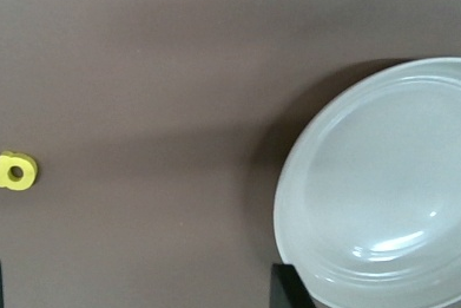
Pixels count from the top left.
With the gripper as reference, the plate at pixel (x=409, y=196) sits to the right.
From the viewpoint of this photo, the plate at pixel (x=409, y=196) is 0.33 metres away.
